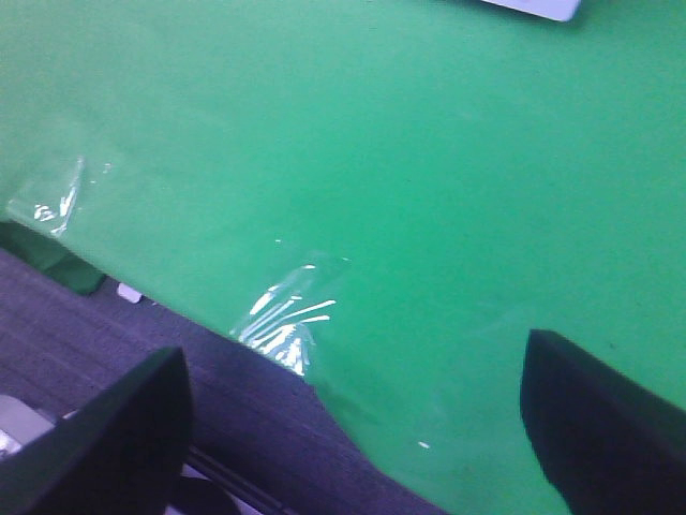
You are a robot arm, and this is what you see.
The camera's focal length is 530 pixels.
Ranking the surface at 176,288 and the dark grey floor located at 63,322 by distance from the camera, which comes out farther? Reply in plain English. The dark grey floor located at 63,322 is more distant.
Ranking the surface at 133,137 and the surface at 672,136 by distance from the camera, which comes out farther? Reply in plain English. The surface at 133,137 is more distant.
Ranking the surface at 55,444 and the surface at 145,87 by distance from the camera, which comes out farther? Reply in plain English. The surface at 145,87 is more distant.
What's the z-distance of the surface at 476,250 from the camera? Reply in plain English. Its depth is about 14.0 inches.
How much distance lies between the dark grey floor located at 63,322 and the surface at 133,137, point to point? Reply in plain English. Around 41.5 inches, point to point.
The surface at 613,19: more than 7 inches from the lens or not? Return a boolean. true
